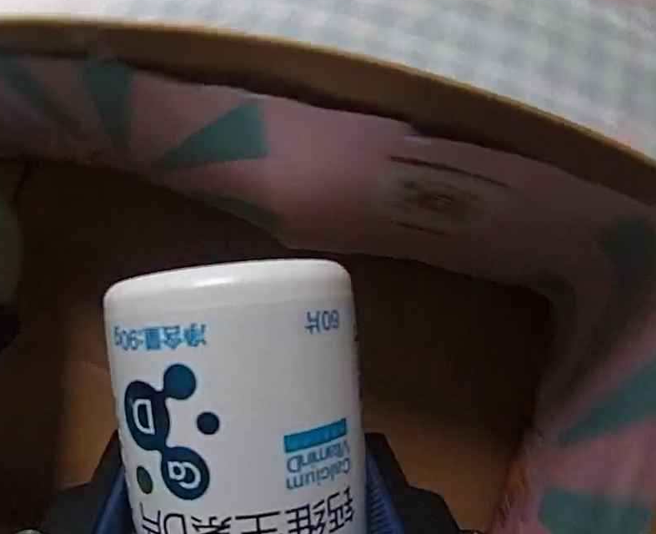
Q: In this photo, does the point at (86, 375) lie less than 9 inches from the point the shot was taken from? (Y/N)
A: Y
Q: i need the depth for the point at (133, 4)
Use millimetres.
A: around 206 millimetres
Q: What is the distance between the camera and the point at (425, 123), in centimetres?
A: around 9.0 centimetres
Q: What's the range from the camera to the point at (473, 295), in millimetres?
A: around 168 millimetres
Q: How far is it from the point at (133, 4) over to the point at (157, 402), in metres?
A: around 0.201 metres
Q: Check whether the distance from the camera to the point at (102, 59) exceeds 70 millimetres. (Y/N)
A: Y
